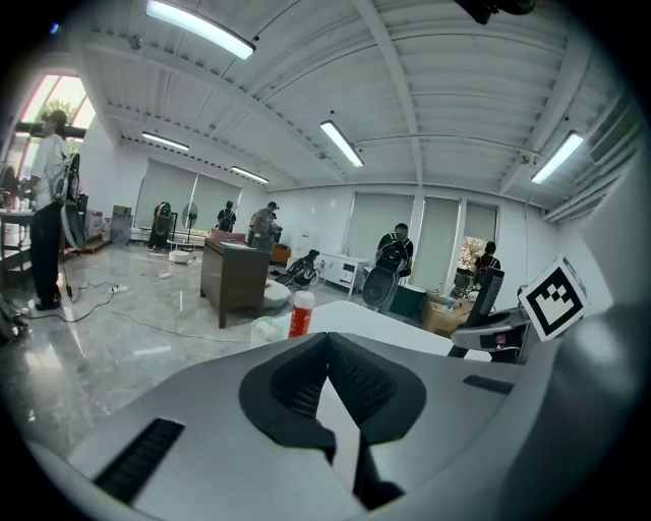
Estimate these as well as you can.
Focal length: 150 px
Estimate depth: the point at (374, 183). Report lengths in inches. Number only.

167.5

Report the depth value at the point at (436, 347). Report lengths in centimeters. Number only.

72.4

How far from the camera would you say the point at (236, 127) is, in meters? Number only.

2.573

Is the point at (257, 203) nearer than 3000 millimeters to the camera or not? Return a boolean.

false

